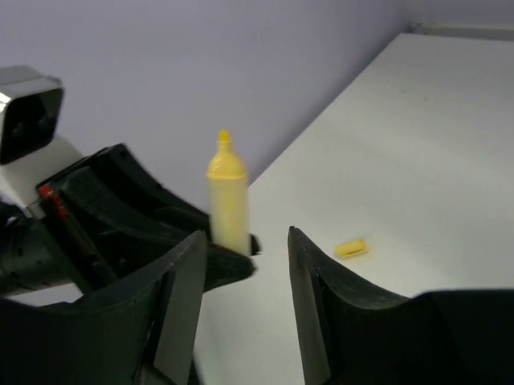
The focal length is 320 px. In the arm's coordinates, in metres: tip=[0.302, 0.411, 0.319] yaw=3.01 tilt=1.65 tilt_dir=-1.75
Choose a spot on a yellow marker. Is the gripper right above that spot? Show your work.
Yellow marker: at (227, 176)
Spot straight below the gripper: (411, 380)
Offset right in the picture ~ -0.008 m
Offset up in the picture ~ 0.038 m
Picture right, in the arm's axes = (cos(yaw), sin(yaw)) = (cos(3.01), sin(3.01)) = (-0.991, 0.131)
Picture up, in the arm's axes = (-sin(yaw), cos(yaw)) = (-0.131, -0.991)
Move = offset right * picture right + offset up * picture up = -0.008 * (-0.991, 0.131) + 0.038 * (-0.131, -0.991) = (0.003, -0.039) m
Goal = tip + move = (0.302, 0.411) + (0.003, -0.039) = (0.305, 0.372) m
Distance to move = sqrt(0.003**2 + (-0.039)**2) = 0.039 m
Lined up (within 0.02 m)? 0.039 >= 0.02, so no
